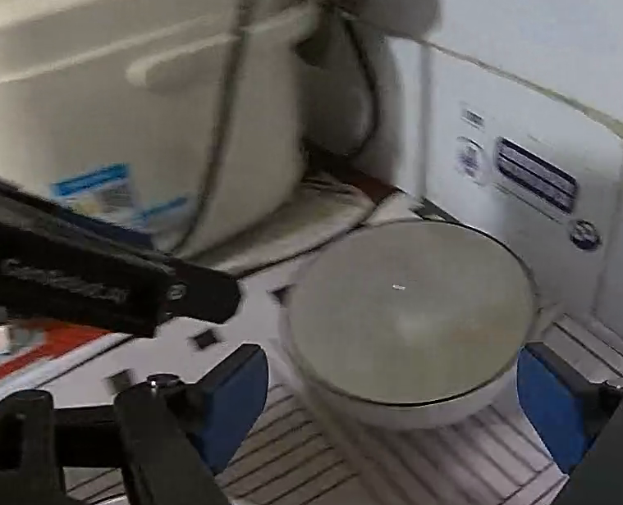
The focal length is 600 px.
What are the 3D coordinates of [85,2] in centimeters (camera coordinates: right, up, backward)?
(-11.5, 12.2, -27.4)

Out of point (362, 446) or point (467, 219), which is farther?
point (467, 219)

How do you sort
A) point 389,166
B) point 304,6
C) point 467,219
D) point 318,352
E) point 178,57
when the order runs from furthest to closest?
point 389,166
point 467,219
point 304,6
point 178,57
point 318,352

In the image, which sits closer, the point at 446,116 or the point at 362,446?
the point at 362,446

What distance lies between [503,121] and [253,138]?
152mm

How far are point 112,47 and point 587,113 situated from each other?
24.8 centimetres

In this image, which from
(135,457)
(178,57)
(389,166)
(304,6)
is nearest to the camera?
(135,457)

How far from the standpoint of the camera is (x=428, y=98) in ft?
1.258

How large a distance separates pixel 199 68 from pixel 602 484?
0.301 metres

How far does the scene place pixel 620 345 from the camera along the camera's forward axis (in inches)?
12.41

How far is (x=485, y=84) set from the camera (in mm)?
340

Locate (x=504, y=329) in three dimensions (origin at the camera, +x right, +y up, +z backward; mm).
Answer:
(89, -37, -276)

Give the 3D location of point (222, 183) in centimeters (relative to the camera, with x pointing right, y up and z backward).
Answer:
(-5.5, 4.2, -37.4)

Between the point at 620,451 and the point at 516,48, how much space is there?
0.939ft

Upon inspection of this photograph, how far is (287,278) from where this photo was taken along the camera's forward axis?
14.57 inches

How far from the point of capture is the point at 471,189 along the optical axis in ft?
1.260

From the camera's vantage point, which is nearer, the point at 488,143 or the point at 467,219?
the point at 488,143

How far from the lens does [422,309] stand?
0.314 metres

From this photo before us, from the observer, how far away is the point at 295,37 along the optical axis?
1.174 ft

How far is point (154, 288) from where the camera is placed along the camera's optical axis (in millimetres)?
164

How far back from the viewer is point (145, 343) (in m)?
0.338

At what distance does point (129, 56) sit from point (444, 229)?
188 millimetres

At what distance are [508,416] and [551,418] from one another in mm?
191
